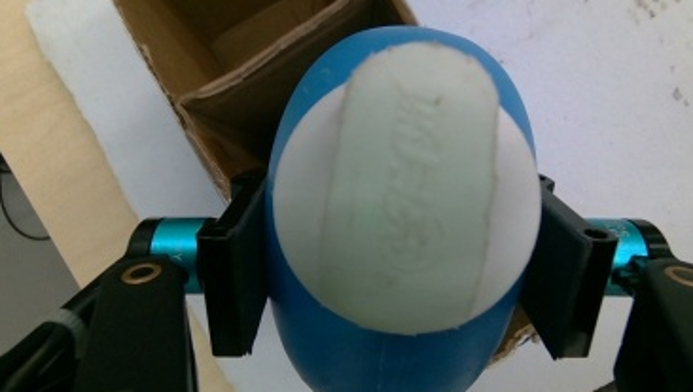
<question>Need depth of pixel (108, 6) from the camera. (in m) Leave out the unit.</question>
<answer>0.329</answer>
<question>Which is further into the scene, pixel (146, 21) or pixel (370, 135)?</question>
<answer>pixel (146, 21)</answer>
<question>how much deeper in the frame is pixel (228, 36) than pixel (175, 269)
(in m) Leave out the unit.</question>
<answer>0.247</answer>
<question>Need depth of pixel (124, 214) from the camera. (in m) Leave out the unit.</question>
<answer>0.342</answer>
